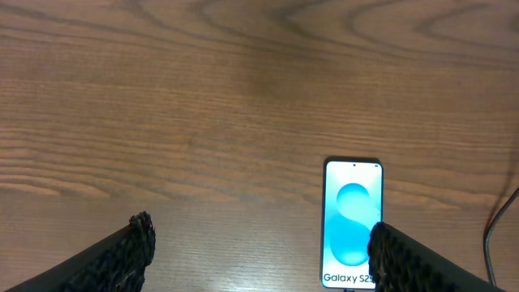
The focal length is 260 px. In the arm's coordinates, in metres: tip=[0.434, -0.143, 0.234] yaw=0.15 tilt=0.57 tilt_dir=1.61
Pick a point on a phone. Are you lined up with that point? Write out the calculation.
Phone: pixel (353, 173)
Going straight down, the gripper lands at: (246, 194)
Gap right in the image ≈ 0.134 m
Gap up in the image ≈ 0.027 m
Image right, in the arm's axes = (cos(yaw), sin(yaw)) = (cos(0.15), sin(0.15)) = (0.989, 0.149)
Image up, in the arm's axes = (-sin(yaw), cos(yaw)) = (-0.149, 0.989)
Move = gap right × image right + gap up × image up = 0.134 × (0.989, 0.149) + 0.027 × (-0.149, 0.989) = (0.129, 0.047) m
New position = tip + move = (0.434, -0.143) + (0.129, 0.047) = (0.563, -0.096) m
Distance to move = √(0.129² + 0.047²) = 0.137 m
Lined up (within 0.02 m)? 0.137 ≥ 0.02, so no
